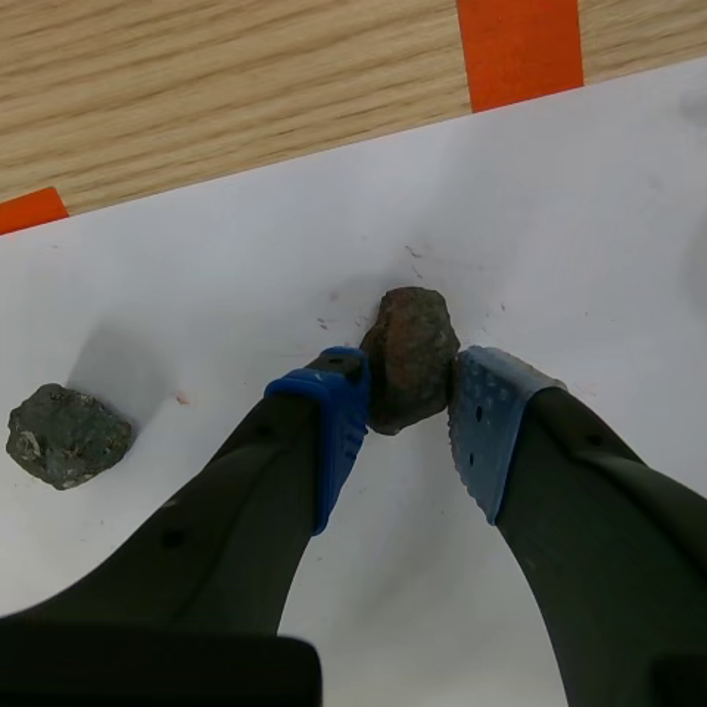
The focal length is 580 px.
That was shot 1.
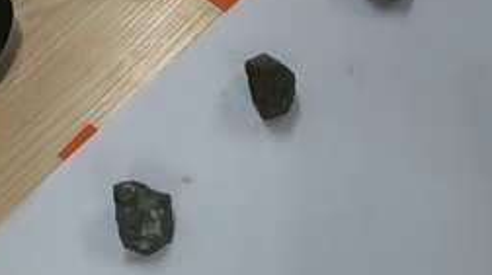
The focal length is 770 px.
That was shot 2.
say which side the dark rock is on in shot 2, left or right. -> left
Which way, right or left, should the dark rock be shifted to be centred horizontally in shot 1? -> right
